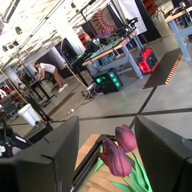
side shift to align with the maroon tulips at pixel x=119, y=150 ... 33 millimeters to the right
end effector approach distance the maroon tulips at pixel x=119, y=150 ... 119 millimeters
vertical error from the gripper axis to the maroon tulips at pixel x=119, y=150, wrist view ... 116 millimeters down
